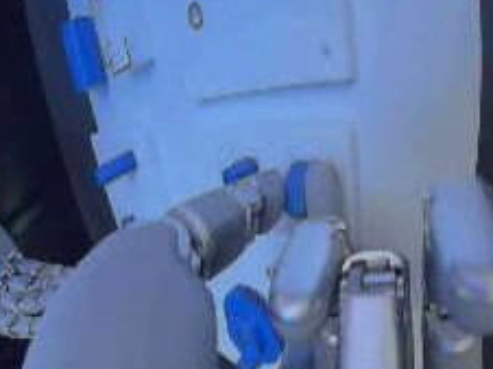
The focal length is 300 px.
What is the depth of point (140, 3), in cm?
18.2
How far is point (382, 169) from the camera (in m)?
0.127
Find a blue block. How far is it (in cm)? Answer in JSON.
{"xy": [79, 33], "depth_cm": 23.7}
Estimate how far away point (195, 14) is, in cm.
15.5
